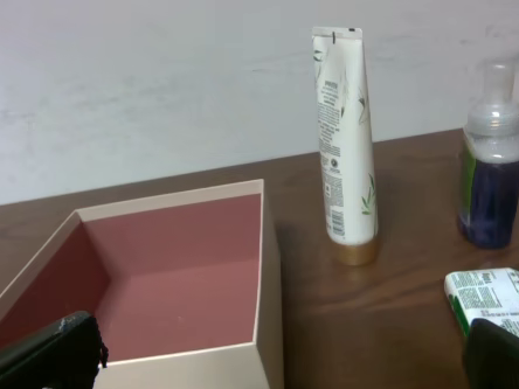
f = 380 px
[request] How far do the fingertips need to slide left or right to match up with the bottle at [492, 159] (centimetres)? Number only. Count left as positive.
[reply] -17.4
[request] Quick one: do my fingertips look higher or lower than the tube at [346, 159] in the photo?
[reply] lower
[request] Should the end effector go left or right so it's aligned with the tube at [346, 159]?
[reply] right
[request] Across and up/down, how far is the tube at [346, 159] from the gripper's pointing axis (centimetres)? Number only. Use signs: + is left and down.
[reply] (-5.5, 2.1)
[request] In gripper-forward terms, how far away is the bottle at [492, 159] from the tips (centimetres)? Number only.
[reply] 22.6
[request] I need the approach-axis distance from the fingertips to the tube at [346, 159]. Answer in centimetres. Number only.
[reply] 22.6
